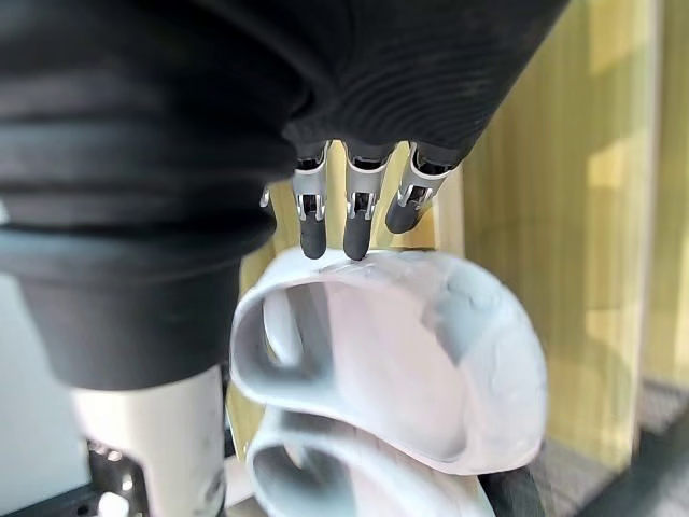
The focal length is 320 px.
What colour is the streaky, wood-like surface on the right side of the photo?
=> Yellowish tan
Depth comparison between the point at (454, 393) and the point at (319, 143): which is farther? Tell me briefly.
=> The point at (454, 393), I'd say.
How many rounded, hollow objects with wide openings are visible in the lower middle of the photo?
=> Two
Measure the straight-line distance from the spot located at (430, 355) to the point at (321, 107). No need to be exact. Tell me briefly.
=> Around 12 cm.
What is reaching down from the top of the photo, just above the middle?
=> It is a robotic hand with jointed fingers.
